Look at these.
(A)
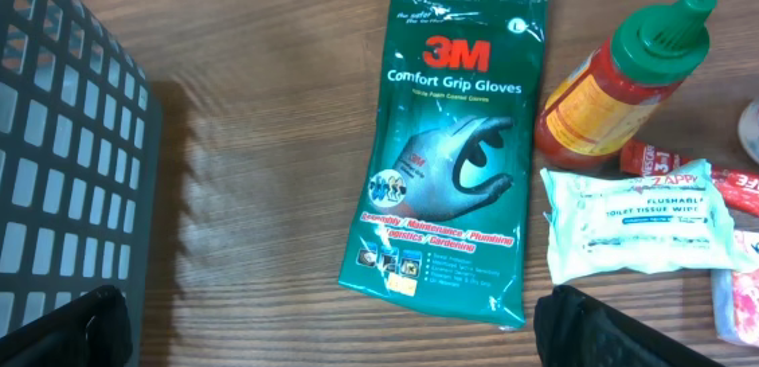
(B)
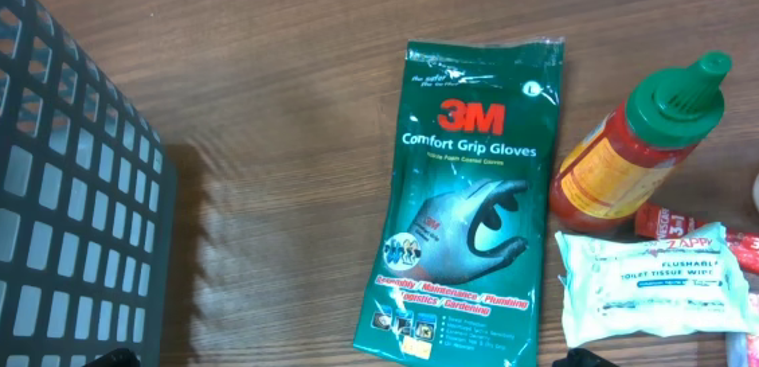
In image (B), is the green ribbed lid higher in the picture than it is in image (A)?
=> no
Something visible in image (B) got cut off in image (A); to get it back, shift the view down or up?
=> up
